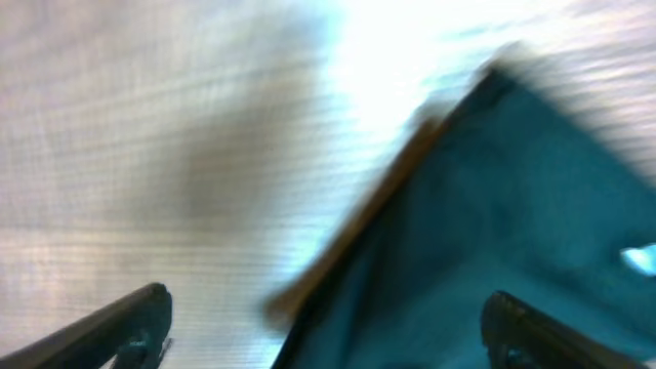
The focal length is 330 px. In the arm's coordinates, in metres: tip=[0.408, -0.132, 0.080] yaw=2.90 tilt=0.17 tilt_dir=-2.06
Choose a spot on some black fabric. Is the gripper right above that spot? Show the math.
Black fabric: at (520, 208)
Going straight down, the gripper lands at: (320, 201)
Gap right in the picture: about 0.111 m
Gap up in the picture: about -0.005 m
Picture right, in the arm's axes = (cos(yaw), sin(yaw)) = (cos(2.90), sin(2.90)) = (-0.971, 0.239)
Picture up, in the arm's axes = (-sin(yaw), cos(yaw)) = (-0.239, -0.971)
Move = gap right * picture right + gap up * picture up = 0.111 * (-0.971, 0.239) + (-0.005) * (-0.239, -0.971) = (-0.107, 0.031) m
New position = tip + move = (0.408, -0.132) + (-0.107, 0.031) = (0.301, -0.101) m
Distance to move = sqrt((-0.107)^2 + 0.031^2) = 0.111 m
Lined up (within 0.02 m)? 0.111 >= 0.02, so no
